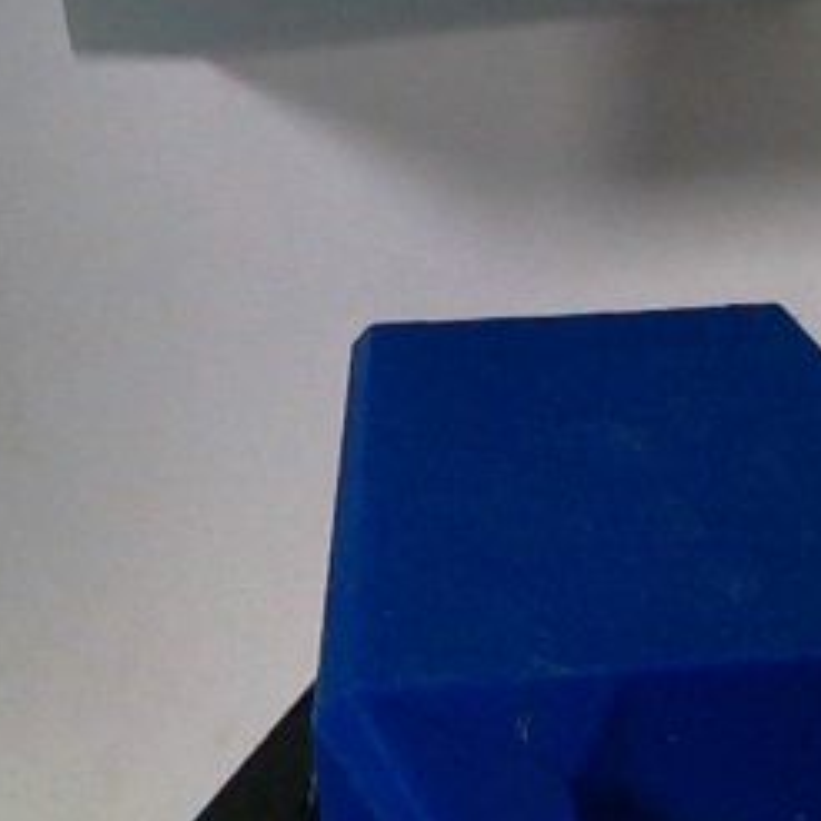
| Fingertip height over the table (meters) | 0.107 |
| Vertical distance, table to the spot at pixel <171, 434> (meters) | 0.000 |
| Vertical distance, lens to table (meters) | 0.198 |
